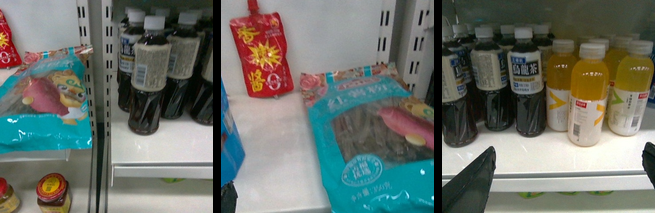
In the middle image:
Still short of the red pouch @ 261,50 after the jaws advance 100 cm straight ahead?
No.
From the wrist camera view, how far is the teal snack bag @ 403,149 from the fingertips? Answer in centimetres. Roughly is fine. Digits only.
18
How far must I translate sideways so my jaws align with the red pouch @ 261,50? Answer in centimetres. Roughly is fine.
left by 11
